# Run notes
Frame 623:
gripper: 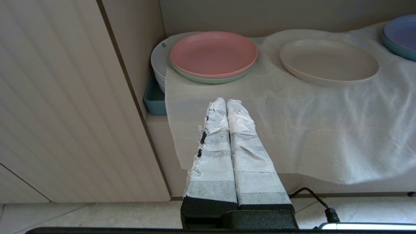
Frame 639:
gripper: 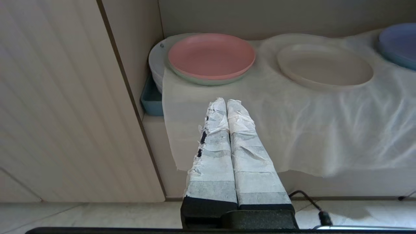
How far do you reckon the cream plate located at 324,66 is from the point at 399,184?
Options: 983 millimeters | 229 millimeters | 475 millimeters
475 millimeters
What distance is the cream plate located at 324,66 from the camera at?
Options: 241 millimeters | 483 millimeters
483 millimeters
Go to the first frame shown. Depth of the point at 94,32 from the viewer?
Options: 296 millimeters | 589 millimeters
296 millimeters
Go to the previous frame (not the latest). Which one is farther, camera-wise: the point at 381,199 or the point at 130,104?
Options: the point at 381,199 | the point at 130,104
the point at 381,199
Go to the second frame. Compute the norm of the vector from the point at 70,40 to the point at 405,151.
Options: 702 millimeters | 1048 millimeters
702 millimeters
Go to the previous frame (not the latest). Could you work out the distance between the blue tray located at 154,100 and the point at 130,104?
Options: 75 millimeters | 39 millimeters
75 millimeters
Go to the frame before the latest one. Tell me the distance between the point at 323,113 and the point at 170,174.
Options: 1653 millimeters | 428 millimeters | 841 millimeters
428 millimeters
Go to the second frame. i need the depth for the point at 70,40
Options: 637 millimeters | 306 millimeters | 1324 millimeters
306 millimeters
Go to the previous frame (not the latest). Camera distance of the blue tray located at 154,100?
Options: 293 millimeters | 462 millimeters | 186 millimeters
462 millimeters
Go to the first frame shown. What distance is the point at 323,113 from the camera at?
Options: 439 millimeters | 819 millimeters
439 millimeters
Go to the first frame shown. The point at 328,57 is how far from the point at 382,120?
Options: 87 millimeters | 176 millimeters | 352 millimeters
176 millimeters
